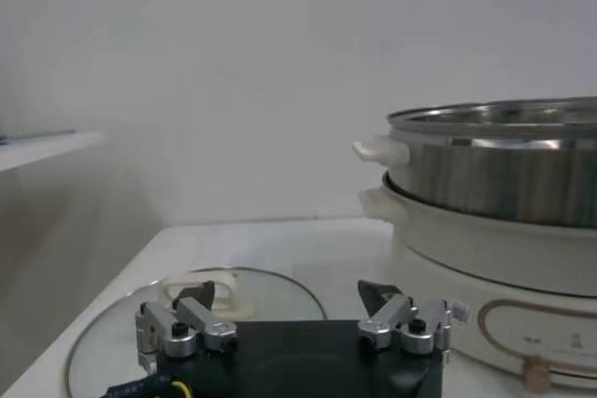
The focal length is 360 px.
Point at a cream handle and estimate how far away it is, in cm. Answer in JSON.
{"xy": [385, 150], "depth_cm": 34.7}
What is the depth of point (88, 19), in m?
0.66
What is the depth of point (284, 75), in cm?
66.2
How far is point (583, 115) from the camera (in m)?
0.42
